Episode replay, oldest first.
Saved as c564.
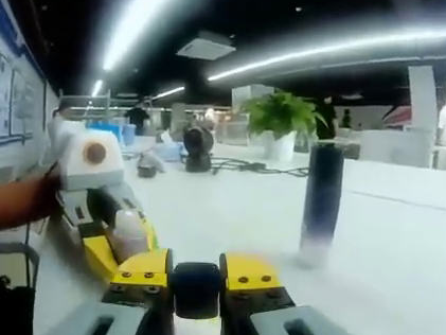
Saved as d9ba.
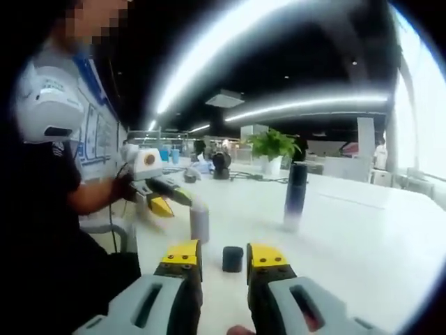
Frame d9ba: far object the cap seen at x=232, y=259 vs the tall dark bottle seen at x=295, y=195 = the tall dark bottle
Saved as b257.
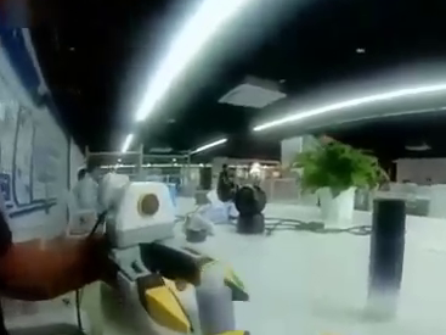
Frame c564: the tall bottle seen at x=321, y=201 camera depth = 7.6 inches
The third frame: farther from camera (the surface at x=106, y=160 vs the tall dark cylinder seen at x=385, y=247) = the surface at x=106, y=160
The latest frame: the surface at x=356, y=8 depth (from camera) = 79.2 inches
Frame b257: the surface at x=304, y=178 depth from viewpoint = 38.8 inches
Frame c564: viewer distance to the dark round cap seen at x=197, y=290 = 3.7 inches
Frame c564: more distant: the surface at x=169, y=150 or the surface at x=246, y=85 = the surface at x=246, y=85
